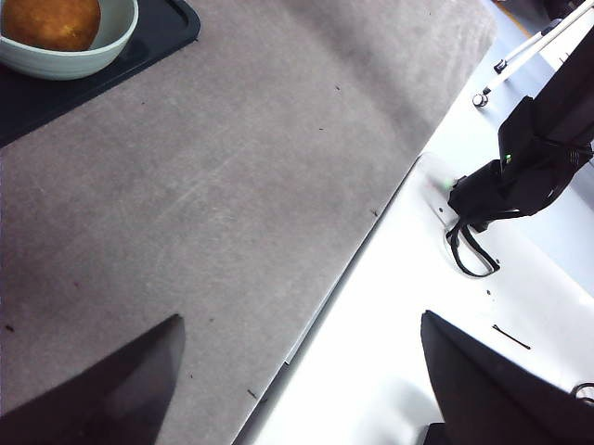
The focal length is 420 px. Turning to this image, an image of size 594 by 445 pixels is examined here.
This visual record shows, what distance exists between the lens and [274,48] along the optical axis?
466 mm

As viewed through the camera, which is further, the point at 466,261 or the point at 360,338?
the point at 466,261

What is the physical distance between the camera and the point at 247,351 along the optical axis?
0.314 meters

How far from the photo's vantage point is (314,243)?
0.385 metres

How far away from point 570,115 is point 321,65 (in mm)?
264

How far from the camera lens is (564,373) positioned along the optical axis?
0.488m

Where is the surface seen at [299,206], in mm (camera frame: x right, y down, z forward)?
(-4, -16, 394)

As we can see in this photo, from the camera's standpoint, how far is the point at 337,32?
53.7 centimetres

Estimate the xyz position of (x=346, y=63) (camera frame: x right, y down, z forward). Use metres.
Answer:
(0.053, -0.197, 0.522)

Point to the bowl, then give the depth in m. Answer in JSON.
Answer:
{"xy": [84, 59], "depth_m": 0.295}

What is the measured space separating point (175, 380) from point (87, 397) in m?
0.038

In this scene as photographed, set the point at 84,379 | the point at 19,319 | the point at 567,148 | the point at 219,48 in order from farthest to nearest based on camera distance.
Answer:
the point at 219,48 → the point at 567,148 → the point at 19,319 → the point at 84,379

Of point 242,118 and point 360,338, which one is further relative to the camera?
point 242,118

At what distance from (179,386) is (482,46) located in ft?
2.382

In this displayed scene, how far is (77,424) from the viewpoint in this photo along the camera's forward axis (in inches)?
2.91

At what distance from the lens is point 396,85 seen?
0.556 m

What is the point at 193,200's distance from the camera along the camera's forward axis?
1.121 feet

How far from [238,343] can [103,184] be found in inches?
6.05
